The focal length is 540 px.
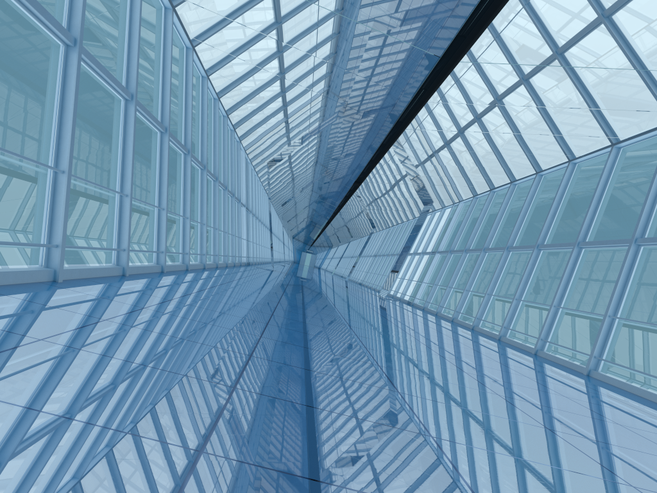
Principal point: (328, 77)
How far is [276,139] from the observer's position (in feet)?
58.3

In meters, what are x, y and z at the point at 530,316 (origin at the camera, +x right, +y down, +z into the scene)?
(10.53, 12.47, 28.36)

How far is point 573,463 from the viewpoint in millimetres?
2848

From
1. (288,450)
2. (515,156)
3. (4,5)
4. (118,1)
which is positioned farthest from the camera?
(4,5)

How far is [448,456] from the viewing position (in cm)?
243

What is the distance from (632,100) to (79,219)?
24570mm

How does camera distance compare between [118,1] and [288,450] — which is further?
[118,1]

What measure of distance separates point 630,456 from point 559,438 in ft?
1.47

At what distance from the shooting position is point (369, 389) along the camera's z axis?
137 inches

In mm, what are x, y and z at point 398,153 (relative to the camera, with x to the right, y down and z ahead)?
(1726, 1865, 13346)

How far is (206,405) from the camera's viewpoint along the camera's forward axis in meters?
2.33

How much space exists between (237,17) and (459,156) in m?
7.18

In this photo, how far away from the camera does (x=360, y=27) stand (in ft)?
24.4

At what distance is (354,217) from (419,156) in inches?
816

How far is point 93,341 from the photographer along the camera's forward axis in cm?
297

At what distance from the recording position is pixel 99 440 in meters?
1.71

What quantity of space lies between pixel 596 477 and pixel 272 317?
4021 mm

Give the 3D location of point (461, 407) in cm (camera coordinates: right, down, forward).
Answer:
(88, 218, 359)

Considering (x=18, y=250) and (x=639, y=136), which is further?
(x=18, y=250)

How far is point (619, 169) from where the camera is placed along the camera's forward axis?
36.5 meters

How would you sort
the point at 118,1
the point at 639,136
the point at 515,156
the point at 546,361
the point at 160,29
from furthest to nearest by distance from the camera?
1. the point at 118,1
2. the point at 160,29
3. the point at 515,156
4. the point at 639,136
5. the point at 546,361

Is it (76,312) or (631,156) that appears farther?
(631,156)

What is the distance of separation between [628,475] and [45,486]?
9.68ft
